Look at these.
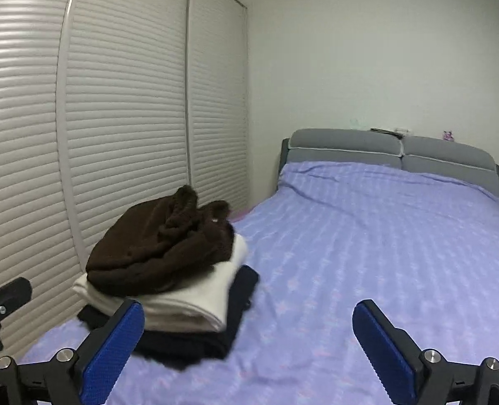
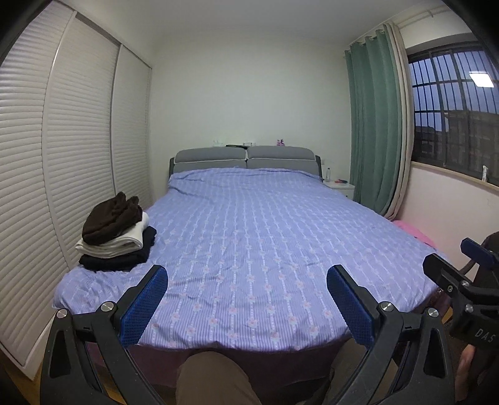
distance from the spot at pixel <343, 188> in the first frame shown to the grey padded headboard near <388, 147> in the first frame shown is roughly 0.7 metres
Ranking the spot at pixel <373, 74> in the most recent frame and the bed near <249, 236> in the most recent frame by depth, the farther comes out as the spot at pixel <373, 74> in the most recent frame.
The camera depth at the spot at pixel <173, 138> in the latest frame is 2.2 metres.
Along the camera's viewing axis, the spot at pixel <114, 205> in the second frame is 0.7 metres out.
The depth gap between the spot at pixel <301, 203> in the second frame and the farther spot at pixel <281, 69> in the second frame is 0.8 metres.
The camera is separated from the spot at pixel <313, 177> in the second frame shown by 2.1 metres.
